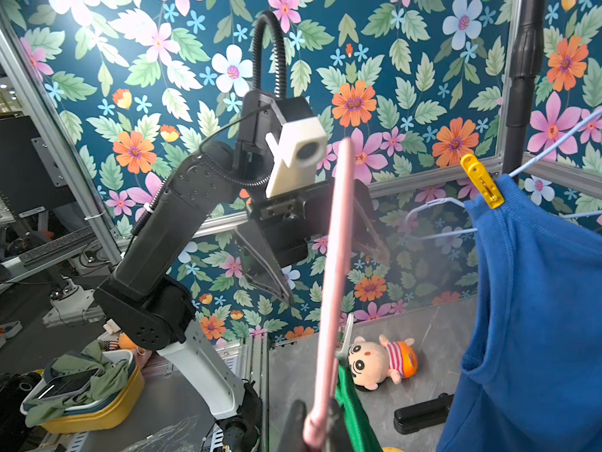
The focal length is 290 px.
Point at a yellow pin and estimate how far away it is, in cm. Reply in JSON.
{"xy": [475, 169], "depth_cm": 25.3}
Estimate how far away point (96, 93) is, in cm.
59.9
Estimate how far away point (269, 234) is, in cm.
29.6
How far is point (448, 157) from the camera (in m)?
0.735
